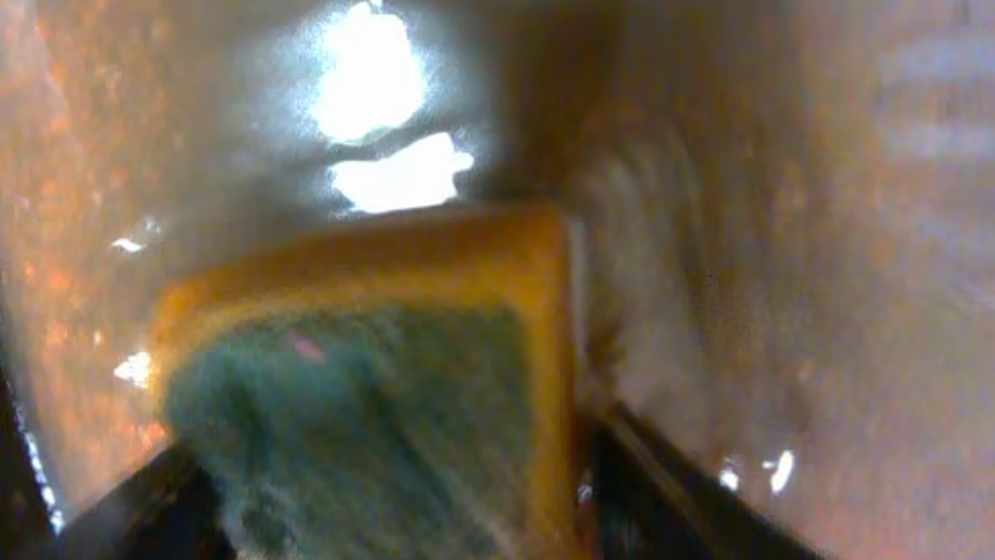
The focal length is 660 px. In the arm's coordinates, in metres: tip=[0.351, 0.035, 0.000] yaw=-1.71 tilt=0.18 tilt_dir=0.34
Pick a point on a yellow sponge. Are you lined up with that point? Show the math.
Yellow sponge: pixel (383, 363)
Spot straight below the gripper: (418, 437)
Gap right in the picture ≈ -0.003 m
Gap up in the picture ≈ 0.022 m
Picture right, in the arm's axes = (cos(yaw), sin(yaw)) = (cos(-1.71), sin(-1.71)) = (-0.139, -0.990)
Picture up, in the arm's axes = (-sin(yaw), cos(yaw)) = (0.990, -0.139)
Move = gap right × picture right + gap up × picture up = -0.003 × (-0.139, -0.990) + 0.022 × (0.990, -0.139) = (0.022, 0.000) m
Target = tip + move = (0.351, 0.035) + (0.022, 0.000) = (0.373, 0.035) m
Length of the move = √(0.022² + 0.000²) = 0.022 m
Lined up (within 0.02 m)? 0.022 ≥ 0.02, so no
